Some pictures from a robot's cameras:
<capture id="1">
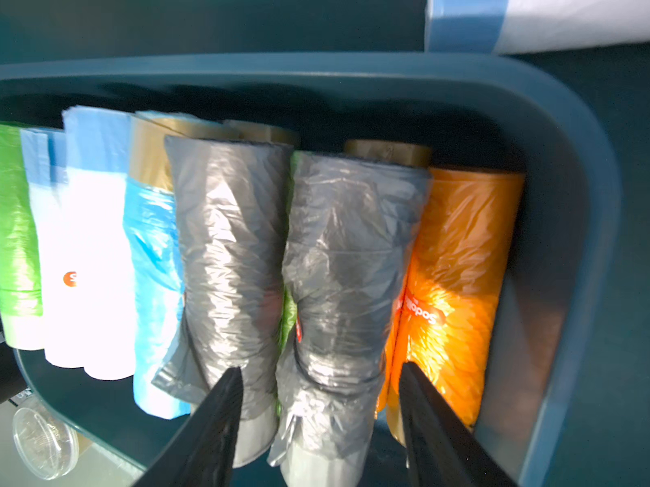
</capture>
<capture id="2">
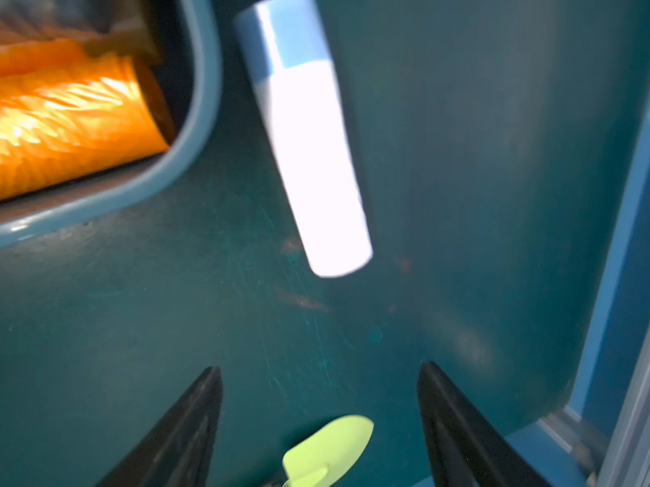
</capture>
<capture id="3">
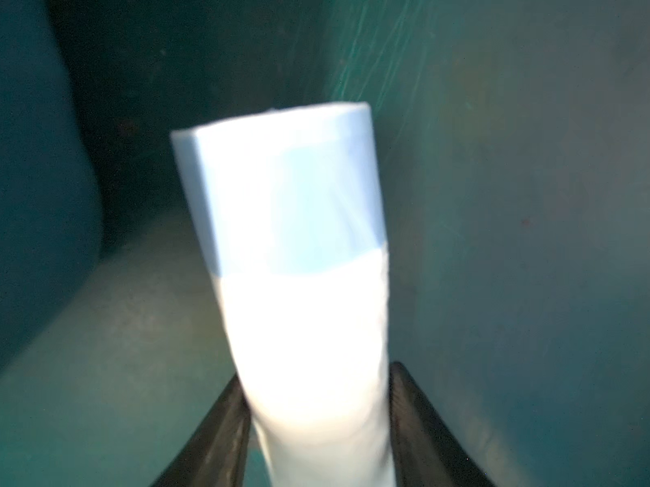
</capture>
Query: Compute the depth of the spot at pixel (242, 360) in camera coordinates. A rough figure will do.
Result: 68 mm
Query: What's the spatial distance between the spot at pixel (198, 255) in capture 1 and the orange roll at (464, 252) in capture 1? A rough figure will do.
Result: 116 mm
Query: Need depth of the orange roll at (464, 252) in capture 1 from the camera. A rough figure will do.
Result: 128 mm
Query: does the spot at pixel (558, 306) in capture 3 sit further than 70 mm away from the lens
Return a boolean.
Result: true
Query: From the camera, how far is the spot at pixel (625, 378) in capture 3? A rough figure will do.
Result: 154 mm
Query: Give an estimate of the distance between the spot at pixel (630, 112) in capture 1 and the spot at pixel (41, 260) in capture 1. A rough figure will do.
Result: 334 mm
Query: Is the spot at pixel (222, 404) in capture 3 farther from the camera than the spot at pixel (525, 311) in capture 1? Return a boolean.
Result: false
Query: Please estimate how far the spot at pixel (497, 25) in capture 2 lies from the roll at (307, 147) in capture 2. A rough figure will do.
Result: 188 mm
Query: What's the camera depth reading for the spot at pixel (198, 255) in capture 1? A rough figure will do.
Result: 108 mm
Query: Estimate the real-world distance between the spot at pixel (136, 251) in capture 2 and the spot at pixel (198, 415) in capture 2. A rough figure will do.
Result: 133 mm
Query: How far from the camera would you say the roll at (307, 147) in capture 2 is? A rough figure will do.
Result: 154 mm
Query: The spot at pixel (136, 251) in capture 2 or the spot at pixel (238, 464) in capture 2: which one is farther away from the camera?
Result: the spot at pixel (238, 464) in capture 2
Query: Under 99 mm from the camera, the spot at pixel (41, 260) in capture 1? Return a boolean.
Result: false
